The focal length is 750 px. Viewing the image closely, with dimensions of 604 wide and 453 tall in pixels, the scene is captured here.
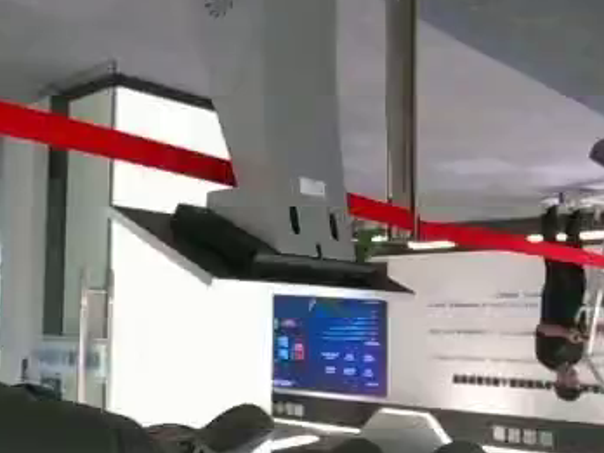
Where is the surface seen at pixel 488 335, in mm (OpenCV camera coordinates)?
(2177, 1274, 8553)

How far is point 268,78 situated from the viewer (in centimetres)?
129.1

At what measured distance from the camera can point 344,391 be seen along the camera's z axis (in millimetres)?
10153

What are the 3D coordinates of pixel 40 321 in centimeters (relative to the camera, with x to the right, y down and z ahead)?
(-128.5, 47.8, 380.3)

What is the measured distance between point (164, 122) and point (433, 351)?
6.332 metres

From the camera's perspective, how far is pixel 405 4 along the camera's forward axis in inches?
73.83

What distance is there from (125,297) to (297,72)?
2.214 metres

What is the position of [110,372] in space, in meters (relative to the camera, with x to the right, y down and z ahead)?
(-0.812, 0.627, 3.248)

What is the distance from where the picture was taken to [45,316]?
378.5 cm

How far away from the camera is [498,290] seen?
847.9cm

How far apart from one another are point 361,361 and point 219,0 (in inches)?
351.28

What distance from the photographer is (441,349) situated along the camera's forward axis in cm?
903.2

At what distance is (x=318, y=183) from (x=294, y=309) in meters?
9.712

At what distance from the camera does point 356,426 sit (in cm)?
993.9

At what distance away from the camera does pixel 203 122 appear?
12.299ft

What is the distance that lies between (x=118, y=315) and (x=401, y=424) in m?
6.747

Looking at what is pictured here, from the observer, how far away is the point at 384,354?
9.720 m
